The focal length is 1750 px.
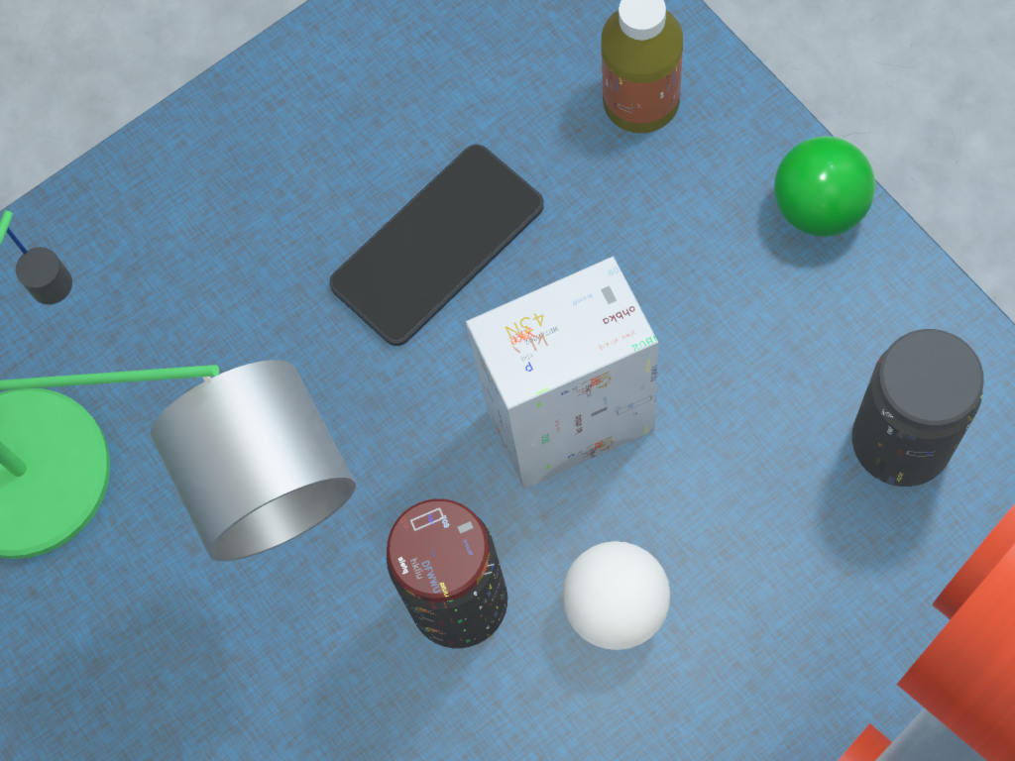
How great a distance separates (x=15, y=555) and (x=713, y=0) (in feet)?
4.122

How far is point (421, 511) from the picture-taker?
1002mm

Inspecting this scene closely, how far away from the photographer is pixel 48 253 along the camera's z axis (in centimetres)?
105.4

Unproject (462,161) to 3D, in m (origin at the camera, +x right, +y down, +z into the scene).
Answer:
(-0.031, -0.153, 1.224)

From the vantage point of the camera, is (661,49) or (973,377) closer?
(973,377)

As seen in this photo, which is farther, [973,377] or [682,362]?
[682,362]

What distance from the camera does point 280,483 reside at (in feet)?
3.005

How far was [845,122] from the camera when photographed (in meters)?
2.041

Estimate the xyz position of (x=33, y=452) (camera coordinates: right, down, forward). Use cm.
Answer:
(-31.5, 4.8, 116.4)

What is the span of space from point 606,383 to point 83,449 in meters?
0.366

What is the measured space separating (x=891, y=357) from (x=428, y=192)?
35.6cm

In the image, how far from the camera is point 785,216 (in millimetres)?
1169

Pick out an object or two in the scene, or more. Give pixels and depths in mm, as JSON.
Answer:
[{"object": "ball", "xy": [616, 596], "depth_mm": 1052}, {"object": "box", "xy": [567, 371], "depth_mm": 1002}]

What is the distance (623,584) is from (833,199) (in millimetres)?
292

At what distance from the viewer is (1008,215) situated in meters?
1.987

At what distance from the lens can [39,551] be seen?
1.144 metres

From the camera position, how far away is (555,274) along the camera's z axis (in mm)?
1198

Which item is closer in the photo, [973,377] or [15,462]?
[973,377]
